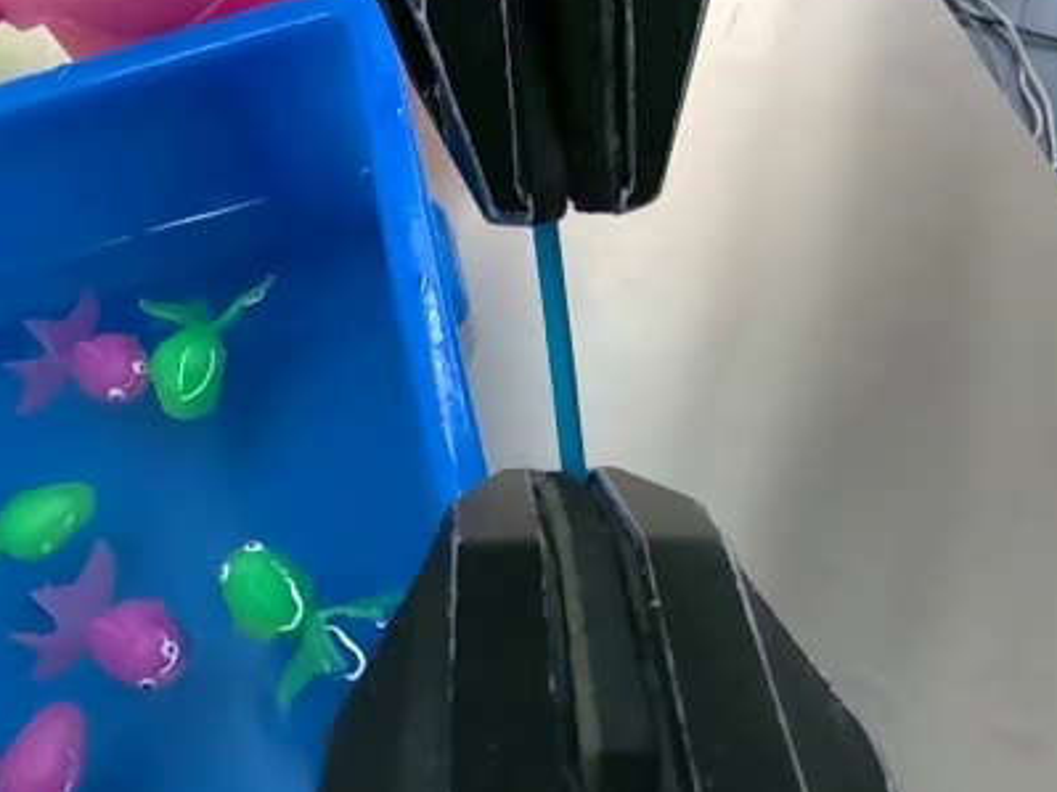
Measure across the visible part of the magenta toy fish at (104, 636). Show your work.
Real size ≈ 2.4 cm
Endpoints: (58, 675), (150, 599)
Size in the image = √((150 - 58)² + (675 - 599)²) = 119 px
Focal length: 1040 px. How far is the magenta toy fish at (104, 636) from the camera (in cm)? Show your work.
Distance = focal length · real size / size in the image = 1040 · 2.4 / 119 = 21.0 cm
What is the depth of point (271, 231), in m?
0.251
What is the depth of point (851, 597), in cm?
21.1
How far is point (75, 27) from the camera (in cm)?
22.4
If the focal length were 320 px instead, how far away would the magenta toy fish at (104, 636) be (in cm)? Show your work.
Distance = focal length · real size / size in the image = 320 · 2.4 / 119 = 6.5 cm
